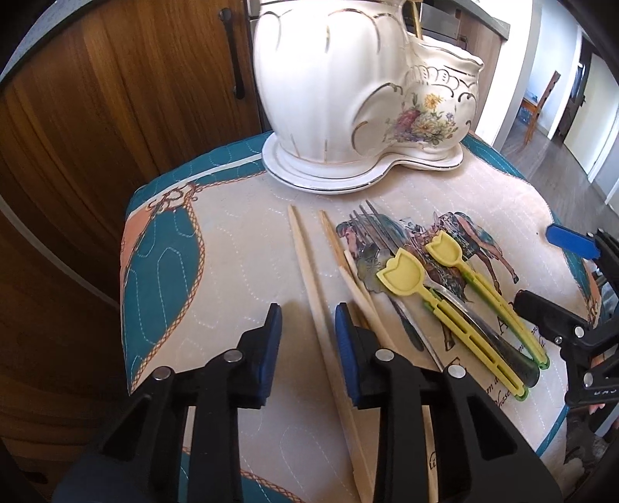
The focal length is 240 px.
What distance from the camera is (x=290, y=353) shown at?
11.6cm

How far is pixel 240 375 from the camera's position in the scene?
0.214ft

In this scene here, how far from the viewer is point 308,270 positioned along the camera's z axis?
0.141 m

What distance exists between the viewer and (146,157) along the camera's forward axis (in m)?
0.279

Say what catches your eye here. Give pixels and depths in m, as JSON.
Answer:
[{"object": "dark-handled knife", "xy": [499, 348], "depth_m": 0.105}, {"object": "white ceramic two-pot utensil holder", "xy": [348, 89], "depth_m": 0.092}]

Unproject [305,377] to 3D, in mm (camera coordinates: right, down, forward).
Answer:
(0, 63, 110)

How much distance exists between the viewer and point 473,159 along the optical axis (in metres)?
0.201

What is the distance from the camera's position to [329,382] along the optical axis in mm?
108

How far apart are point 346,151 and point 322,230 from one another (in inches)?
2.11

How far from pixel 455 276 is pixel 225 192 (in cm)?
17.7

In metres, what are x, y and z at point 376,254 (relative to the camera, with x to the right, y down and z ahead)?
(0.044, 0.001, 0.145)

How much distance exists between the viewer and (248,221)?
0.523ft

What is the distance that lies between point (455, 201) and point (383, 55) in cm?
13.5

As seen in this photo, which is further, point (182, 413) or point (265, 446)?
point (265, 446)

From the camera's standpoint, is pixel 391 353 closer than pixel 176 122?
Yes

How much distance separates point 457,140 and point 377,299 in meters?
0.140

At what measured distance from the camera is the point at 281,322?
118mm

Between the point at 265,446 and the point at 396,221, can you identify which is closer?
the point at 265,446
